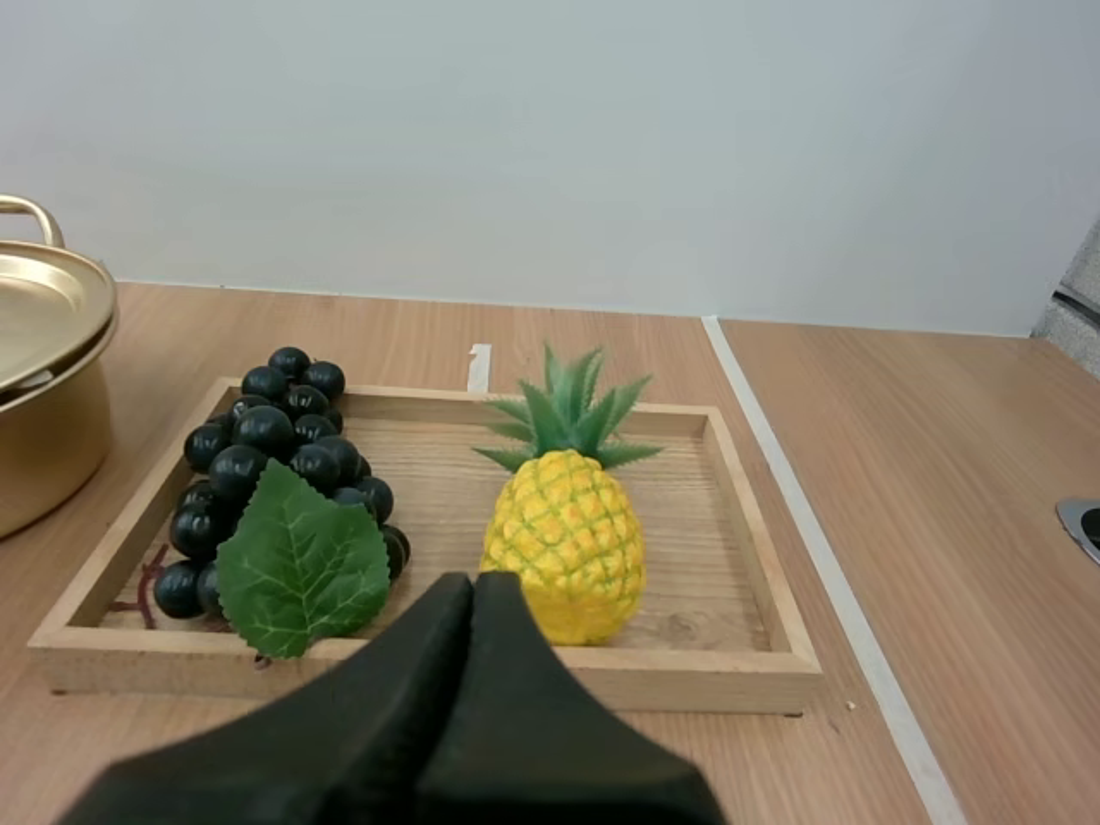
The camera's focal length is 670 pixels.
What would you say the width of the green leaf is?
5.4 centimeters.
How much is the distance from the small yellow pineapple at (564,538) to the green leaf at (305,562)?
8.5 centimeters.
In this picture, how far from the camera is the small yellow pineapple?
21.3 centimeters.
From the camera, how far is the green leaf?
21.7 centimeters.
